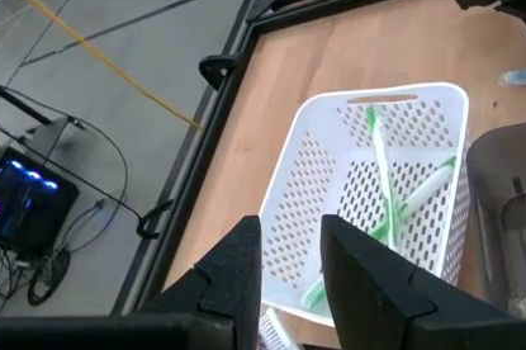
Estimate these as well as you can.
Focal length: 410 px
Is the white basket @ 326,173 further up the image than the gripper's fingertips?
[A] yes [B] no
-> A
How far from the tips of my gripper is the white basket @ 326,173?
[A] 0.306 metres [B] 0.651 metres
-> A
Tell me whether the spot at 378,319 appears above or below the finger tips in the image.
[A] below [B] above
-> A
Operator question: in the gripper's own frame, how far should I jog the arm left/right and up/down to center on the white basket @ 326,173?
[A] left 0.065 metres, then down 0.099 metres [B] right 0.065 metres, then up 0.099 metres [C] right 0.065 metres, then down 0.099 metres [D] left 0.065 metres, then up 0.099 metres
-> C
